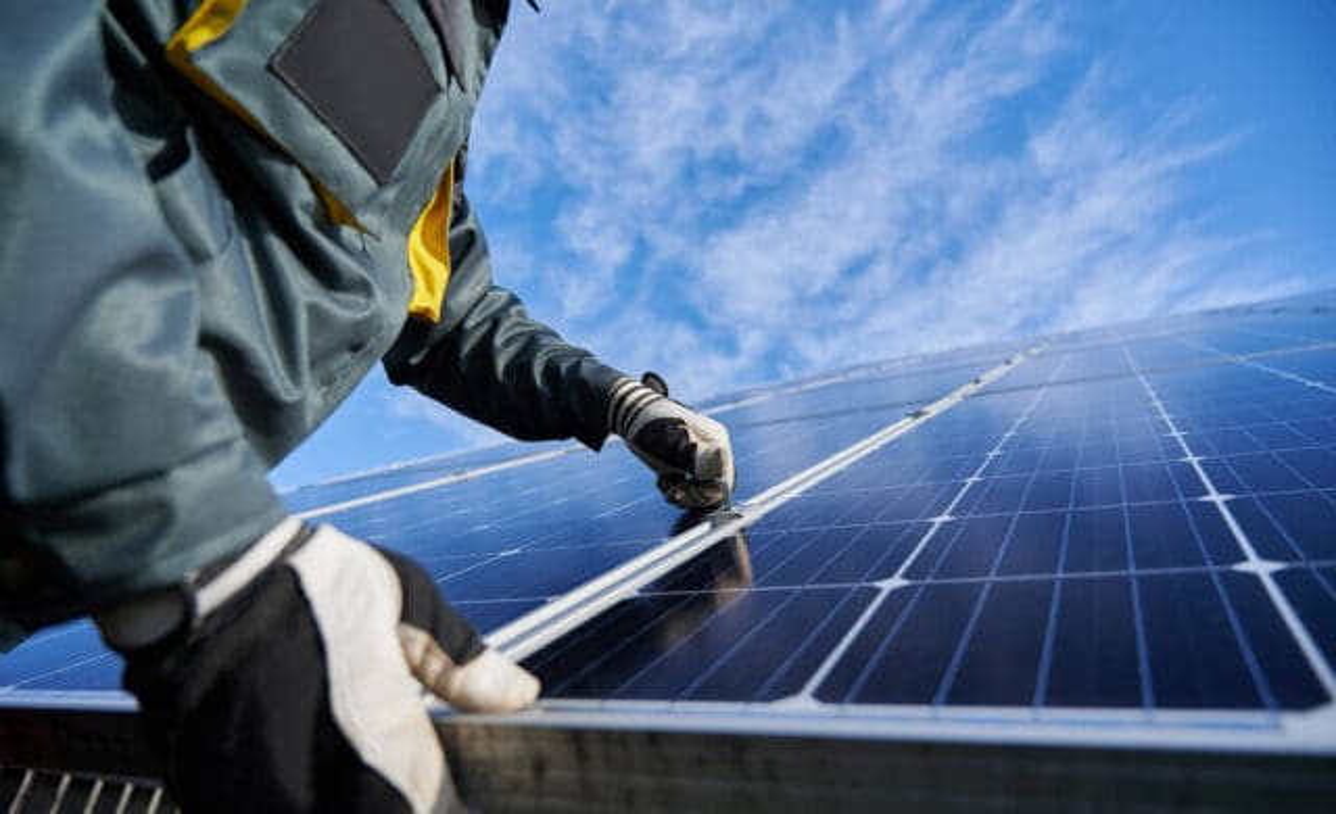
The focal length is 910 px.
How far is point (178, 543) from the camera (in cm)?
41.6
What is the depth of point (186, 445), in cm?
41.9
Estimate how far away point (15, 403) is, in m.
0.382
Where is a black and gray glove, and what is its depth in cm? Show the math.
Location: (673, 443)
Edge pixels: (614, 382), (727, 499)
Apparent size = sqrt((727 - 614)**2 + (499 - 382)**2) = 163 px
Physical size ~ 16.0 cm
Distance = focal length * physical size / apparent size = 910 * 16.0 / 163 = 89.3 cm
